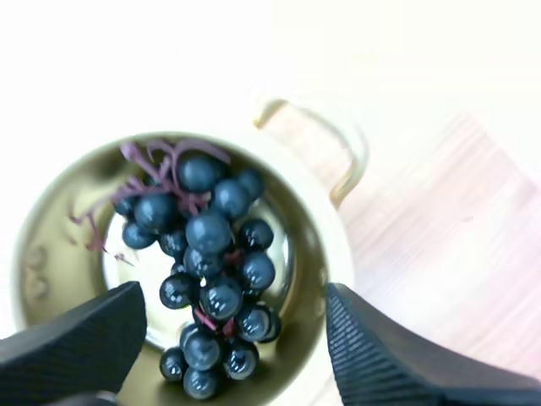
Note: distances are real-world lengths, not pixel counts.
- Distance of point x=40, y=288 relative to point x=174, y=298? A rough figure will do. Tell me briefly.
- Around 3 inches.
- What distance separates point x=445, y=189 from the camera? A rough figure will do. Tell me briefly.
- The camera is 9 inches from point x=445, y=189.
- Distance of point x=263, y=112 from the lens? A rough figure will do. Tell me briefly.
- The camera is 9 inches from point x=263, y=112.
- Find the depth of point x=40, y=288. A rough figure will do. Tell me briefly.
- About 7 inches from the camera.
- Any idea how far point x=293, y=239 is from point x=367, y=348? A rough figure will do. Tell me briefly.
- Just about 5 inches.
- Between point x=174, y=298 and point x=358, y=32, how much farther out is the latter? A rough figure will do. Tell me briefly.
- The gap is 2 inches.
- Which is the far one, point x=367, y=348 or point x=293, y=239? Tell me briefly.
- I'd go with point x=293, y=239.
